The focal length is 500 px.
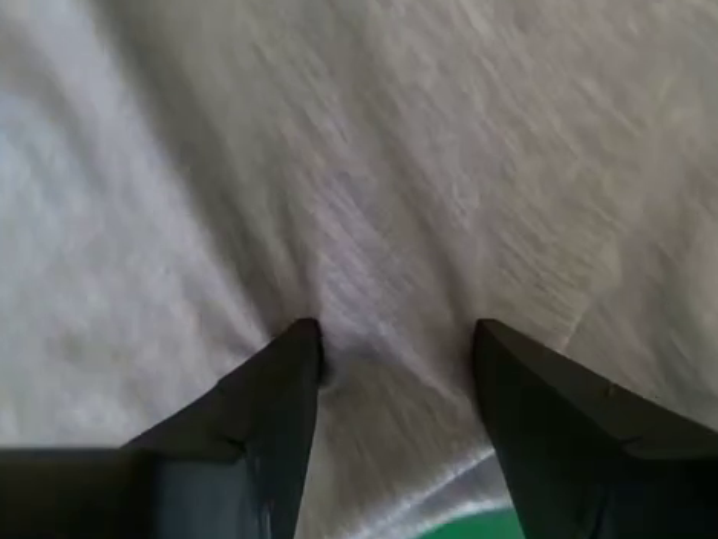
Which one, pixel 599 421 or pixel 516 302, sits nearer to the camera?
pixel 599 421

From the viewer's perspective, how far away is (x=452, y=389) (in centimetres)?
10.9

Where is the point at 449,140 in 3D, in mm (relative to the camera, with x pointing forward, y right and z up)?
(100, 18, 26)

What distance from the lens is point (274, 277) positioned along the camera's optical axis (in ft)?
0.34

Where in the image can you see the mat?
(472, 532)

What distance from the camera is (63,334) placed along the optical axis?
0.10 metres

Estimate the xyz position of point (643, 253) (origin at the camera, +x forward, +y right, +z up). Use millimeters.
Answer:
(105, 60, 3)

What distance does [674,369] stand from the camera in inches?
4.27

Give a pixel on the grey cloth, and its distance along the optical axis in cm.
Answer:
(389, 256), 10.3 cm

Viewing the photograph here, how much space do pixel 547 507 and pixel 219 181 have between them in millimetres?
82

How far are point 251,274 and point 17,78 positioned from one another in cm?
6.0

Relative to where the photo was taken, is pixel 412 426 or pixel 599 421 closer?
pixel 599 421

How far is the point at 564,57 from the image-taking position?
100 mm

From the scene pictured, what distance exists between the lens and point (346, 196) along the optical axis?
100 millimetres

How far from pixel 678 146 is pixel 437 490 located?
9.0 centimetres

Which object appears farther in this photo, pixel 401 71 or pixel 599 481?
pixel 401 71

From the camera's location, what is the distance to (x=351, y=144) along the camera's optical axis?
3.91 inches

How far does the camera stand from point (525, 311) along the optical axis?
0.352 ft

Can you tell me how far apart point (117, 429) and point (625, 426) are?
9.7 cm
